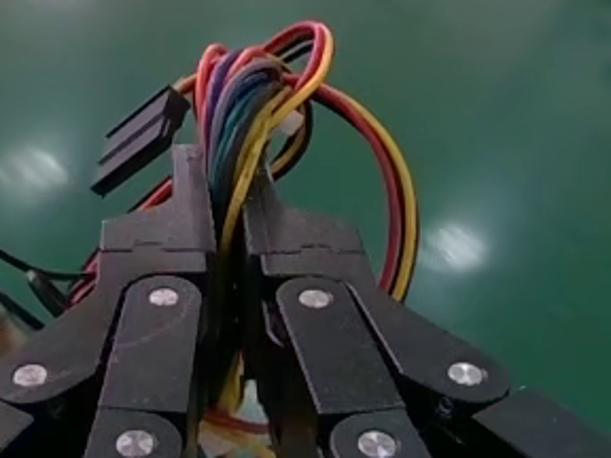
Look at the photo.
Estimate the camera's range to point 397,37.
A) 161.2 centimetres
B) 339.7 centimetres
B
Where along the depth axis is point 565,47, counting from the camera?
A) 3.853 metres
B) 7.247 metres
A
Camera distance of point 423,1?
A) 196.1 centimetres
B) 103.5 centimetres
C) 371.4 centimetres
C
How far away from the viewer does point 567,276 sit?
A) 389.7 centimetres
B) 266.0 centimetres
B
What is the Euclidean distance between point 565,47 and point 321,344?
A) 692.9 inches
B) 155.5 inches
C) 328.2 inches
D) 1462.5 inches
B
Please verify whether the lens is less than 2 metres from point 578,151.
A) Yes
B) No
B
